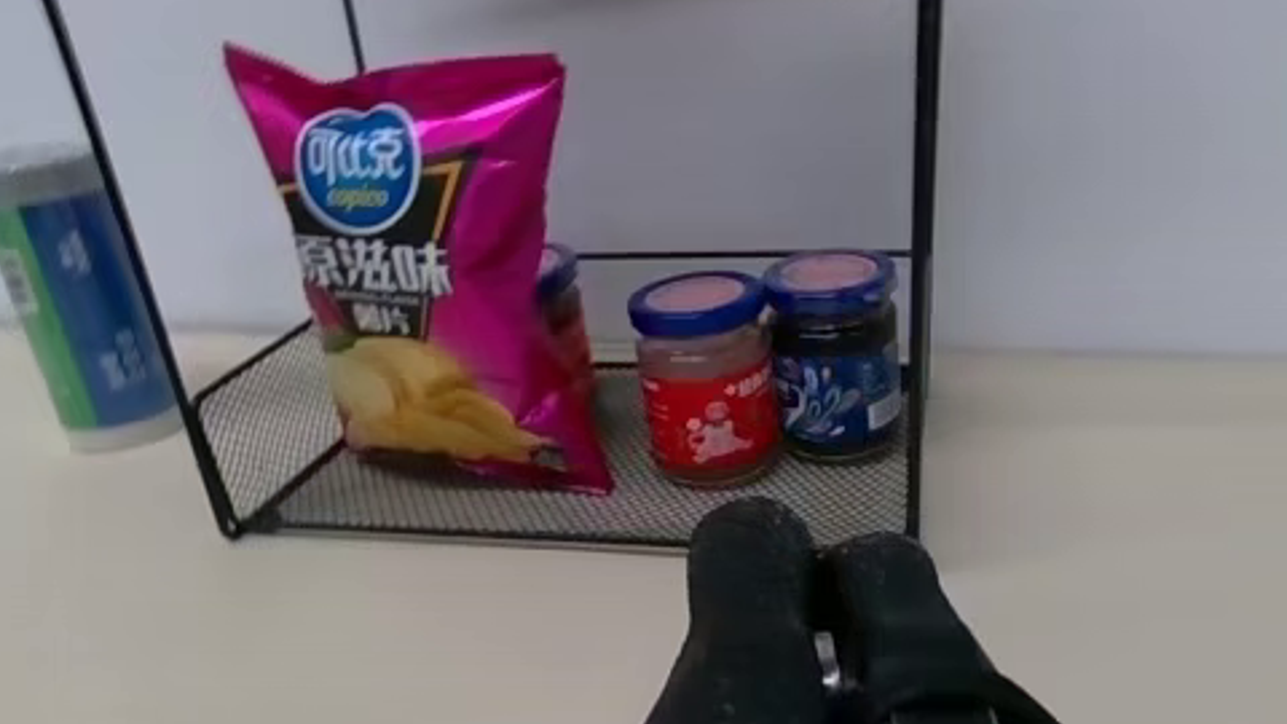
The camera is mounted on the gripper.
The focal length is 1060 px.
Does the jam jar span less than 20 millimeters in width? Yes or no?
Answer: no
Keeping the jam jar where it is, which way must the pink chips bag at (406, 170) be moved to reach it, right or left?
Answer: right
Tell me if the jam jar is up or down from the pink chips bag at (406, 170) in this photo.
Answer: down
